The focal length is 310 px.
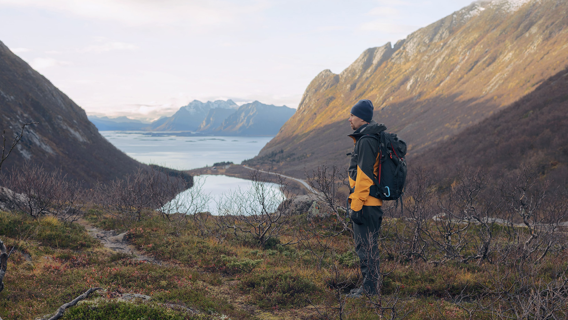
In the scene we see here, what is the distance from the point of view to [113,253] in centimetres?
785

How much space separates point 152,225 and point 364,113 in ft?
30.3

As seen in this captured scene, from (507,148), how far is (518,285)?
36124mm

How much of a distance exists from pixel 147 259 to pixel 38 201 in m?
5.59

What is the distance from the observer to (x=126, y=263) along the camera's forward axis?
6.90 m

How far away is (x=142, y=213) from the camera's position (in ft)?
43.9

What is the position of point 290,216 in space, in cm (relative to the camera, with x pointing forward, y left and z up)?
(1237, -28, -230)

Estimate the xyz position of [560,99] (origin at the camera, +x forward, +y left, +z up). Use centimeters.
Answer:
(3518, -3168, 695)

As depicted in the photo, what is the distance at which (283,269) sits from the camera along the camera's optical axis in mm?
6555

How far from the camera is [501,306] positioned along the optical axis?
422 centimetres

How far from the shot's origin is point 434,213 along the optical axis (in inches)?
471

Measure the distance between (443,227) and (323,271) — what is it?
3.33m

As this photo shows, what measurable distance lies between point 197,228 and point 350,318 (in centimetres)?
814

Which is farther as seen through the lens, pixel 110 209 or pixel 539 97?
pixel 539 97

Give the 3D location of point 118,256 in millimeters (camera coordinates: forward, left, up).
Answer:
(7458, 4063, -2370)

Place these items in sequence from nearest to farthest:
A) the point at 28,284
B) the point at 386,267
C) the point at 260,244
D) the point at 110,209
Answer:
the point at 28,284
the point at 386,267
the point at 260,244
the point at 110,209

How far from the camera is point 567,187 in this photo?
70.4ft

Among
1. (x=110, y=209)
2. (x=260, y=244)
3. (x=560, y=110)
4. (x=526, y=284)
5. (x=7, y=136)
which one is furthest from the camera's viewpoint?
(x=7, y=136)

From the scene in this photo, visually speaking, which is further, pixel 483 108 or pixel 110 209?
pixel 483 108

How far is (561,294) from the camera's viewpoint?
3.70m

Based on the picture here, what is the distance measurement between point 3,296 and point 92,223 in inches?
331

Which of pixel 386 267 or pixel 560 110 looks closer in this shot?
pixel 386 267

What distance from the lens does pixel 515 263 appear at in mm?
4185
